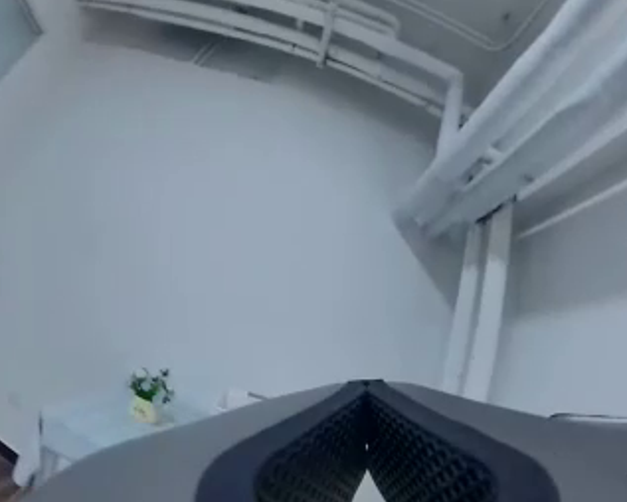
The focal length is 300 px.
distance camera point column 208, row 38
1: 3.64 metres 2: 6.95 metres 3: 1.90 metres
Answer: 3: 1.90 metres
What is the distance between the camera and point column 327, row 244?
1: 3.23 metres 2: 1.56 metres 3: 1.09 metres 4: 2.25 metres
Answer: 2: 1.56 metres
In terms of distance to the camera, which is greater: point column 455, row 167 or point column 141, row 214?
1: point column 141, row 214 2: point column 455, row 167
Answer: 1: point column 141, row 214
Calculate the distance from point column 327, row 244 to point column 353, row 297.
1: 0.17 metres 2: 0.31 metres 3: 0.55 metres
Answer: 2: 0.31 metres
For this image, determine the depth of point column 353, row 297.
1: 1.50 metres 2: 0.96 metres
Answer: 1: 1.50 metres
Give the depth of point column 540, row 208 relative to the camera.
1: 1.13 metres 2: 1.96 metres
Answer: 1: 1.13 metres
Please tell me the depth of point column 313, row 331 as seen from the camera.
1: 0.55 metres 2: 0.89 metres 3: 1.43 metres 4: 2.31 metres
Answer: 3: 1.43 metres
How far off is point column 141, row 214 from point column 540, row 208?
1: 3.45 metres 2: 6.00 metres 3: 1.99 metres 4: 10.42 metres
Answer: 3: 1.99 metres
